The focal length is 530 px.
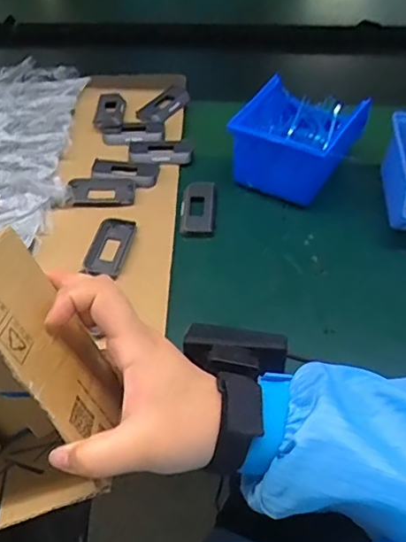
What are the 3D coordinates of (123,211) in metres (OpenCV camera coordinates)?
(-0.086, -0.062, 0.575)

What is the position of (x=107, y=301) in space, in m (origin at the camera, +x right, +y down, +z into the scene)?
(-0.056, 0.018, 0.305)

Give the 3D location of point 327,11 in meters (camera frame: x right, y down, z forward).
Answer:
(0.201, -0.422, 0.968)

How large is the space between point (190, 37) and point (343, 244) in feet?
1.675

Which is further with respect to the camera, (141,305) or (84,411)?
(141,305)

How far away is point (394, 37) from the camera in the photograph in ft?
2.722

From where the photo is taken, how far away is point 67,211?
57.1cm

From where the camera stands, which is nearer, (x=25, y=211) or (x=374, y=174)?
(x=25, y=211)

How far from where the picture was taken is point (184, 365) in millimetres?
320

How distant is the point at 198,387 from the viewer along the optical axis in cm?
31.0

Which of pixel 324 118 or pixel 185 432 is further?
pixel 324 118

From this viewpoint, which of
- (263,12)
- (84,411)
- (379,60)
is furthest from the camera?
(263,12)

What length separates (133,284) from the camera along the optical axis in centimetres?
51.0

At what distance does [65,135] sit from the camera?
2.146 feet

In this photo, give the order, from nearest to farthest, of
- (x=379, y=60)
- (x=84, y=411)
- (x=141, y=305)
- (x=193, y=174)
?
(x=84, y=411)
(x=141, y=305)
(x=193, y=174)
(x=379, y=60)

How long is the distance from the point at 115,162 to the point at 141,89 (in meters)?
0.163

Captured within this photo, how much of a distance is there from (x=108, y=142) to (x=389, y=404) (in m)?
0.476

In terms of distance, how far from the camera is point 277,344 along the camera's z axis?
357mm

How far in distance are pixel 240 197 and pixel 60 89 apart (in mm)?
305

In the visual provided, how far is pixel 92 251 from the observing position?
1.751 ft

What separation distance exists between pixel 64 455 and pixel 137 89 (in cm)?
57.5

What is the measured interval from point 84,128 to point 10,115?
98 mm

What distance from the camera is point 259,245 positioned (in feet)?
1.815
